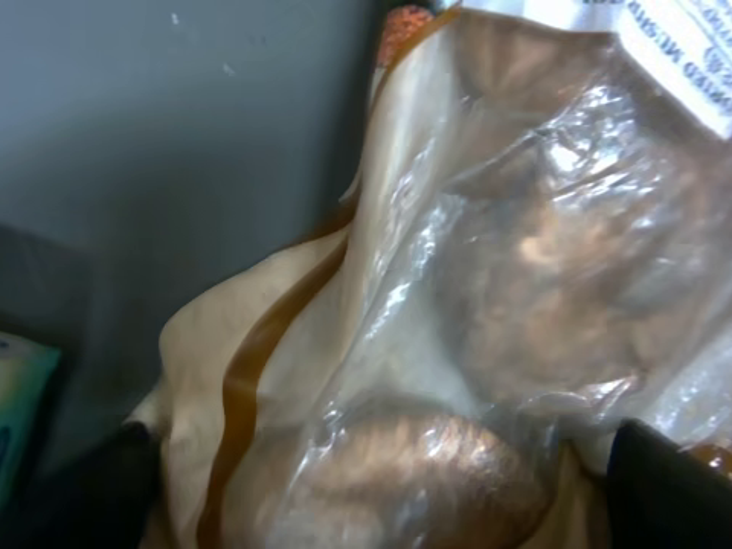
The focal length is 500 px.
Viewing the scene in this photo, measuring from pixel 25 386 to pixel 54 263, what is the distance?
25mm

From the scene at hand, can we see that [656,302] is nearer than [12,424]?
No

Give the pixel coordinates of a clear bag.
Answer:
(592, 276)

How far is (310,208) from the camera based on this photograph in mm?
103

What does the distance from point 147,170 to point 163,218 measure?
11 mm

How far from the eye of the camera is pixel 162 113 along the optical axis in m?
0.103

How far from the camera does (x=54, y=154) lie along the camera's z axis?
0.332ft

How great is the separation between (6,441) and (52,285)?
0.030 metres

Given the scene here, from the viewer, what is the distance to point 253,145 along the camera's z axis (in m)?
0.103

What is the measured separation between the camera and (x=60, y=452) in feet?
0.326

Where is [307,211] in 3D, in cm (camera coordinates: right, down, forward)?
(-1.2, -1.3, 10.3)

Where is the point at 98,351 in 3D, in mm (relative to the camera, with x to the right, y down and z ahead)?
(-55, 16, 100)

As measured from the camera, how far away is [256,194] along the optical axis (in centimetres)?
10.3

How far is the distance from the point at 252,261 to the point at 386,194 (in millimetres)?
31

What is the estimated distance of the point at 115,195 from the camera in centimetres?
10.2

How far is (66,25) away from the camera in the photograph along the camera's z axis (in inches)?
4.02
